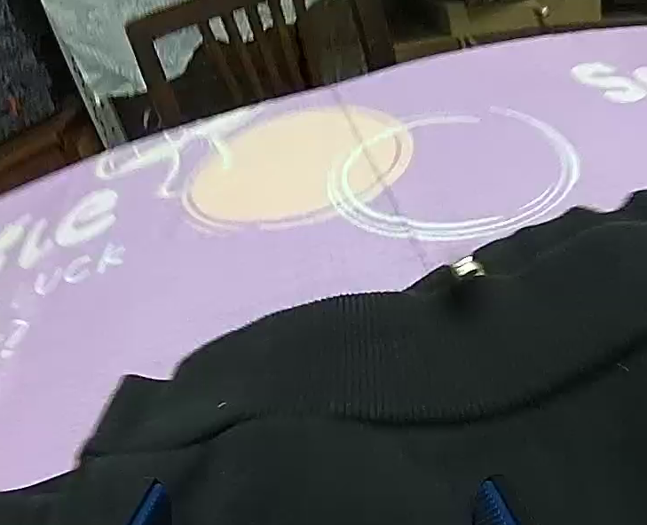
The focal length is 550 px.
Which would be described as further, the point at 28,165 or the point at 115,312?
the point at 28,165

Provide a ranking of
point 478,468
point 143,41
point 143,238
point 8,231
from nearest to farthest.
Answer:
point 478,468
point 143,238
point 8,231
point 143,41

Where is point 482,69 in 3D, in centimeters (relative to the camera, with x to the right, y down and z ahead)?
(12.9, -16.3, 41.9)

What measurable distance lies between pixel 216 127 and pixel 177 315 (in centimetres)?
23.1

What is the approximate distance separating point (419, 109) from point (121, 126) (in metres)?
0.84

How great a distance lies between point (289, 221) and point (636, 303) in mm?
206

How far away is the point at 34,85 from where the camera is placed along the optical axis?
40.51 inches

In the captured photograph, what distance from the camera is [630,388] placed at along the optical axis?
0.12 meters

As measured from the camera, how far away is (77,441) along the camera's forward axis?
21.0cm

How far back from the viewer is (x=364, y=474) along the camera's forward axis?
115 millimetres

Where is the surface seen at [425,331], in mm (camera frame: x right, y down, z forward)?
(27, 18, 143)

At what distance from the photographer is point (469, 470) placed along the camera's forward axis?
0.376 feet

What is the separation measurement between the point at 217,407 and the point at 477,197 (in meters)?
0.20

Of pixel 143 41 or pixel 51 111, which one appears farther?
pixel 51 111

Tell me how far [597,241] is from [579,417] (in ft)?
0.18

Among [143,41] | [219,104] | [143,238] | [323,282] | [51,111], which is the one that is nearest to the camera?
[323,282]

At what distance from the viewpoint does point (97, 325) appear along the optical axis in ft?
0.89

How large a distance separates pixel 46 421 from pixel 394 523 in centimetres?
18.8

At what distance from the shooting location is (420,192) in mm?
300

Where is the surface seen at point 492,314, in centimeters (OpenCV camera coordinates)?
(4.5, 1.3, 14.1)

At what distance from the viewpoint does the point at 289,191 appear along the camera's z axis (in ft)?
1.08

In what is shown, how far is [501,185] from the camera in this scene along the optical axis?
290 millimetres

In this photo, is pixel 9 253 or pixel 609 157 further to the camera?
pixel 9 253
